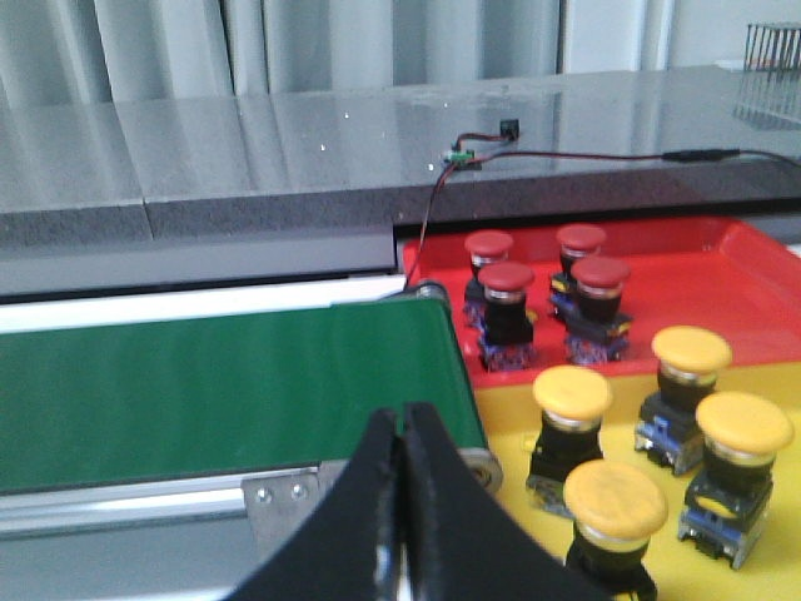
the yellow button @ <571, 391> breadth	4 centimetres
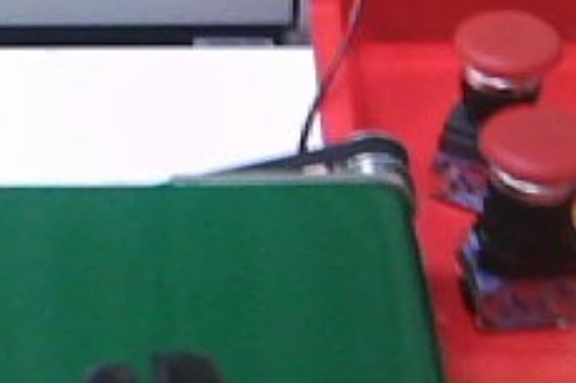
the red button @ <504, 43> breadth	4 centimetres
